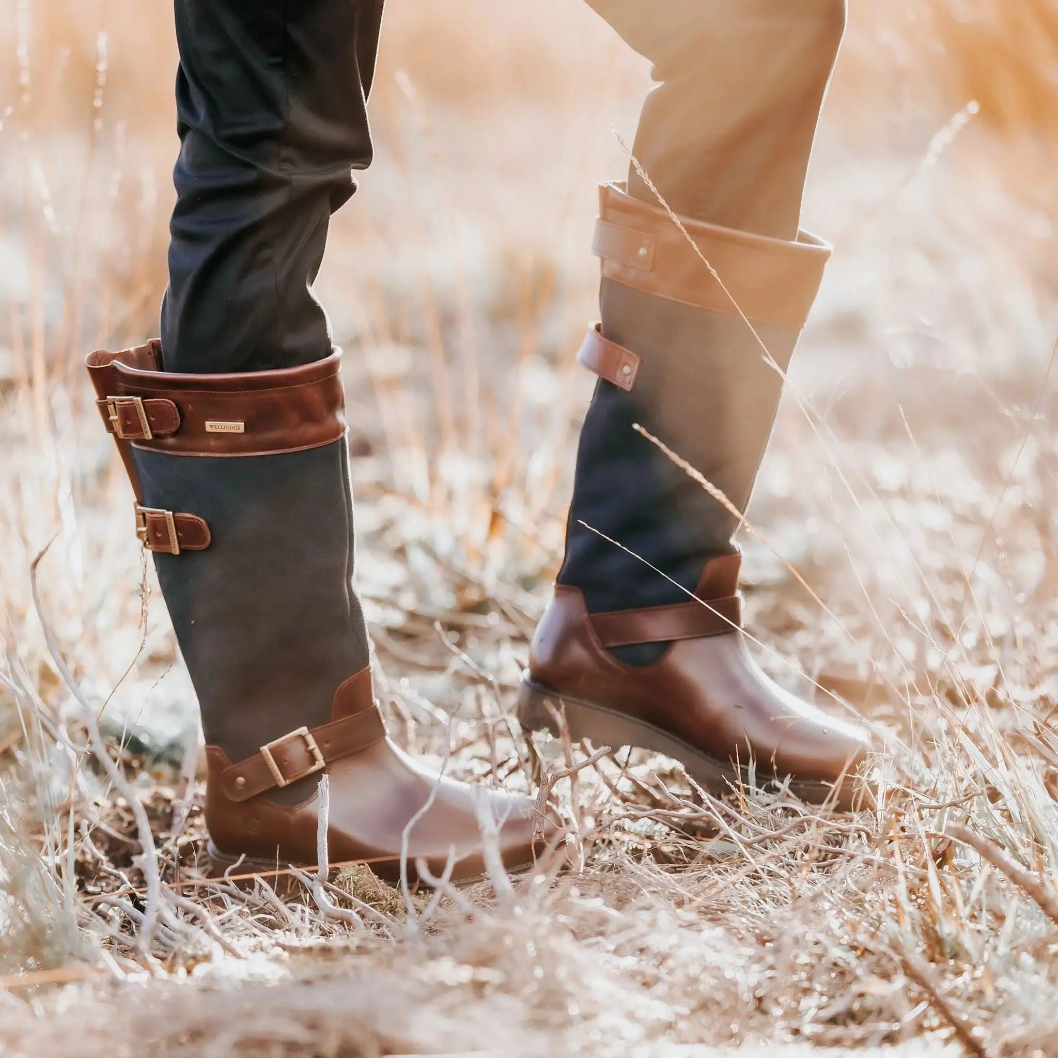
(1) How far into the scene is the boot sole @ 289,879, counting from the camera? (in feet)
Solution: 4.6 ft.
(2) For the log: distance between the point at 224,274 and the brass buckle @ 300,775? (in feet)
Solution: About 1.3 ft apart.
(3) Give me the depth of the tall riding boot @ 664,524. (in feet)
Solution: Around 5.0 ft.
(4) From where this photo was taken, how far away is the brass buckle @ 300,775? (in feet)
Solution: Around 4.6 ft.
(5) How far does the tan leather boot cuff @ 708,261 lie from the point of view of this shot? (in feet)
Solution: Its depth is about 4.7 ft.
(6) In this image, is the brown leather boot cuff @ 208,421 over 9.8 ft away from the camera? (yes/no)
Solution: No
